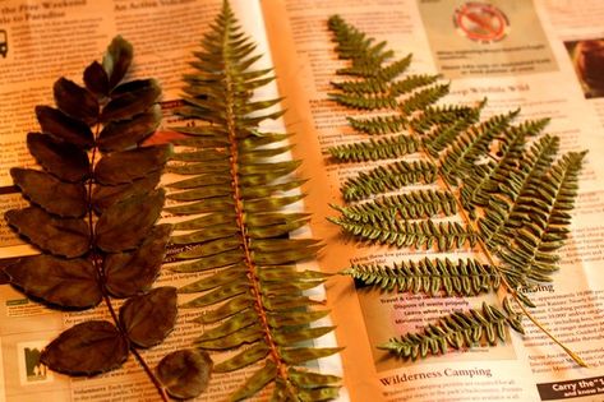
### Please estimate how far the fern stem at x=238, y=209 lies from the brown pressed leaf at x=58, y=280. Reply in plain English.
A string stretched from the fern stem at x=238, y=209 to the brown pressed leaf at x=58, y=280 would measure 12.3 centimetres.

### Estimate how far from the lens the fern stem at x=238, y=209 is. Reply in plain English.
The depth of the fern stem at x=238, y=209 is 65.1 centimetres.

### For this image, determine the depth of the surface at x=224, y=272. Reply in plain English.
The surface at x=224, y=272 sits 63.0 centimetres from the camera.

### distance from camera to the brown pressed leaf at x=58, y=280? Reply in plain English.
The brown pressed leaf at x=58, y=280 is at a depth of 61.6 centimetres.

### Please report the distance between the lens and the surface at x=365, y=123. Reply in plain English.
Relative to the camera, the surface at x=365, y=123 sits at a depth of 69.0 centimetres.

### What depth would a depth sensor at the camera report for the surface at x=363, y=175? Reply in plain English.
The surface at x=363, y=175 lies at roughly 66.6 centimetres from the camera.

